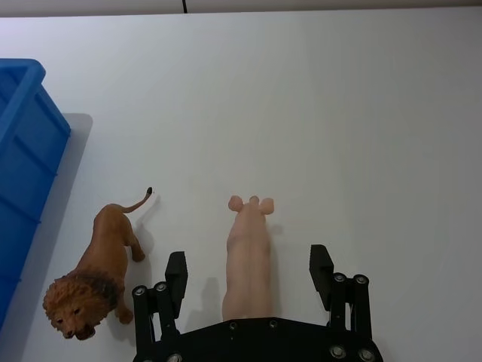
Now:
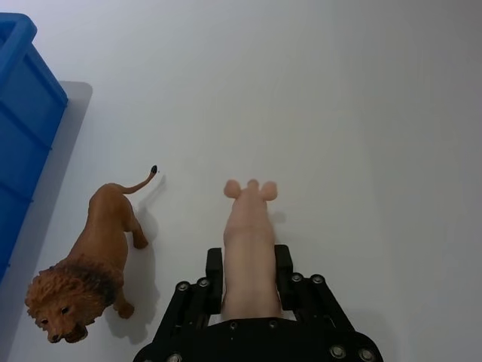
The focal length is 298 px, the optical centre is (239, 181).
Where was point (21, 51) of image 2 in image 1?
[32, 91]
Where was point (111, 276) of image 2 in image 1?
[115, 282]
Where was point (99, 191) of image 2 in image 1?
[102, 211]
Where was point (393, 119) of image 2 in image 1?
[361, 139]
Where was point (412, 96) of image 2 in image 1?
[377, 118]
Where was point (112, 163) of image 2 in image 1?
[112, 185]
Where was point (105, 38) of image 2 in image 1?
[103, 72]
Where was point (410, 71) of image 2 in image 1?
[375, 96]
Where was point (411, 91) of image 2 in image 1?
[376, 114]
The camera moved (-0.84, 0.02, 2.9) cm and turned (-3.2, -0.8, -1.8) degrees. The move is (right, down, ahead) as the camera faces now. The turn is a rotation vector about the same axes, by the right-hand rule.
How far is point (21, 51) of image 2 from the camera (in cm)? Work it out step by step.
Match in image 1: (32, 91)
Lens distortion: small
Without the rotation = (32, 91) rotated by (3.2, 0.8, 1.8) degrees = (37, 67)
Shift in x = 37 - 21 = 16 px
Pixels from centre = 37 - 239 = -202 px
Depth = (focal length × move right - pixels from centre × move ahead) / shift = (298 × (-0.84) - (-202) × 2.9) / 16 = (-250.32 - (-585.8)) / 16 = 335.48 / 16 = 21.0 cm
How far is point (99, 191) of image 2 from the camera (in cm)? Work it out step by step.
Match in image 1: (102, 211)
Lens distortion: small
Without the rotation = (102, 211) rotated by (3.2, 0.8, 1.8) degrees = (107, 190)
Shift in x = 107 - 99 = 8 px, too small to triangulate
Depth by eye ≈ 16.8 cm
